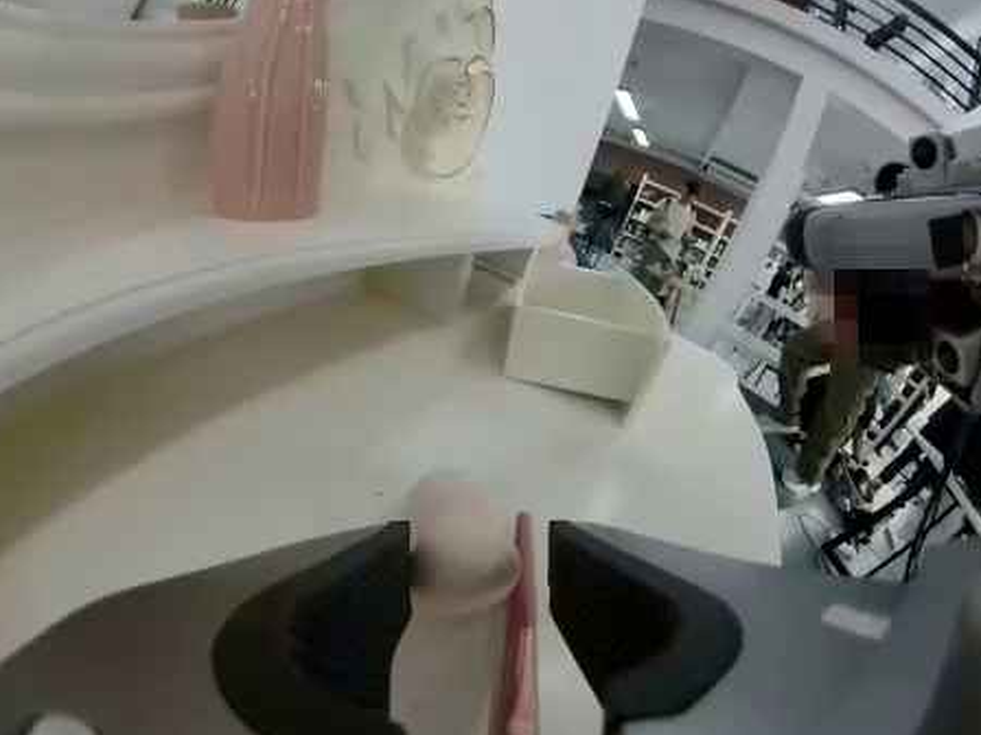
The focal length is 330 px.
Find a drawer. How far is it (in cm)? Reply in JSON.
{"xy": [579, 357], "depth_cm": 21.9}
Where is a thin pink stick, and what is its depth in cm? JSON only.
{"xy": [517, 672], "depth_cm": 8.6}
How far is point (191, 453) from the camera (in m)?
0.124
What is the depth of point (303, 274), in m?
0.118
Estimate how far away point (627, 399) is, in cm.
22.7
